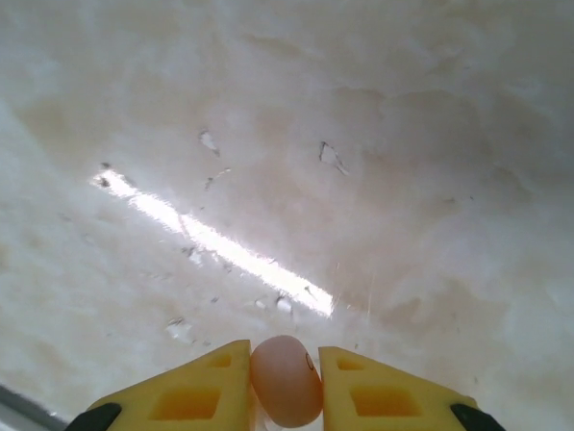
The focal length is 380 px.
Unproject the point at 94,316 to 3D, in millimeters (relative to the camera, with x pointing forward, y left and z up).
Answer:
(198, 102, -54)

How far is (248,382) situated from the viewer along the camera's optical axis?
72 mm

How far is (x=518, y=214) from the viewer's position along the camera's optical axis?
0.491ft

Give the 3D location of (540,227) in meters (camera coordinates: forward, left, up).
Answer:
(0.150, -0.101, -0.005)

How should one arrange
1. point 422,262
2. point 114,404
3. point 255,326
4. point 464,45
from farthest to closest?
point 255,326 → point 422,262 → point 464,45 → point 114,404

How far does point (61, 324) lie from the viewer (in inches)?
8.01

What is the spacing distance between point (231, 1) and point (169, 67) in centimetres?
3.6

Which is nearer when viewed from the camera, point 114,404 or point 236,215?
point 114,404

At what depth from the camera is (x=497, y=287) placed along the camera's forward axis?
15.9cm

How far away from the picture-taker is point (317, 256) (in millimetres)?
168

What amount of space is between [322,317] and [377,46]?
0.386ft

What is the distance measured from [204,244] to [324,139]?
7.3 cm

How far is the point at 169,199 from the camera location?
0.172 metres

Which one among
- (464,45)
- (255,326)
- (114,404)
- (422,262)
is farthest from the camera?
(255,326)

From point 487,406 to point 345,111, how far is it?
0.151 meters

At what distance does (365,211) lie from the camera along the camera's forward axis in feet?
0.522

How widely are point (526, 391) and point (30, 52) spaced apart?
268mm

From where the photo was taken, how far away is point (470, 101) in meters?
0.141

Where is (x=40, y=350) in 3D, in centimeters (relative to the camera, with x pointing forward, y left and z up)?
(21.1, 14.0, -7.7)

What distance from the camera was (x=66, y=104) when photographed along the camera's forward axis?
0.550 ft

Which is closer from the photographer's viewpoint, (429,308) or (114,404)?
(114,404)

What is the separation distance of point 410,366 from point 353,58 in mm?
138
